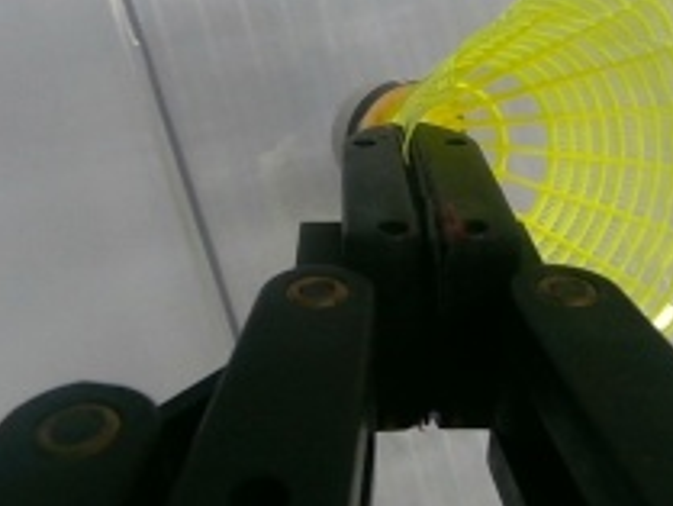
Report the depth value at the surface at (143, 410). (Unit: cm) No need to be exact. 6 cm
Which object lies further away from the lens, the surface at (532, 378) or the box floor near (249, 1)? the box floor near (249, 1)
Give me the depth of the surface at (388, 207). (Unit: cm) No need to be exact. 10 cm
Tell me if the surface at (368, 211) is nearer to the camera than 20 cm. yes
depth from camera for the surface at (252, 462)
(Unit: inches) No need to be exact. 2 in
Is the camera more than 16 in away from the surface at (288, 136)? no
